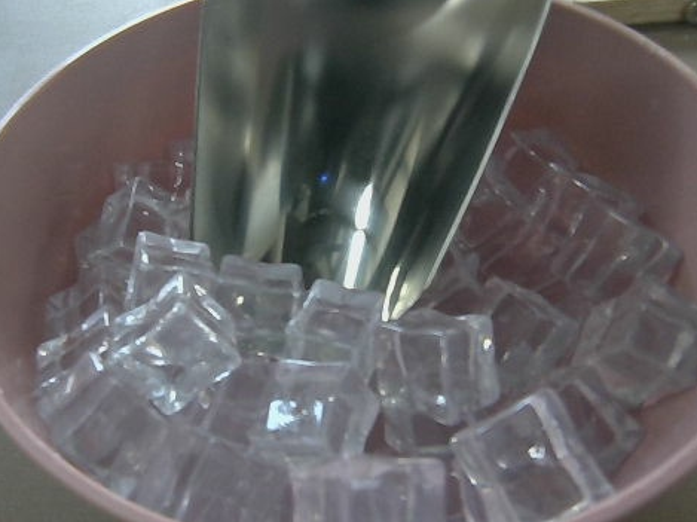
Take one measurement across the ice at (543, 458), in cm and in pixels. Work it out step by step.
Physical span: about 2.6 cm
Endpoints: (477, 492), (579, 440)
Span in pixels = sqrt((579 - 477)^2 + (492 - 440)^2) = 114 px
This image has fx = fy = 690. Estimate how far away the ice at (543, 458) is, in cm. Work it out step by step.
Depth = focal length * physical span / span in pixels = 690 * 2.6 / 114 = 15.7 cm
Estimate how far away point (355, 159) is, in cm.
19.1
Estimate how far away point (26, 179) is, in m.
0.204
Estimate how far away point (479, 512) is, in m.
0.149
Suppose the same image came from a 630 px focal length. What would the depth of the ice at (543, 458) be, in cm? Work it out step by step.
Depth = focal length * physical span / span in pixels = 630 * 2.6 / 114 = 14.4 cm
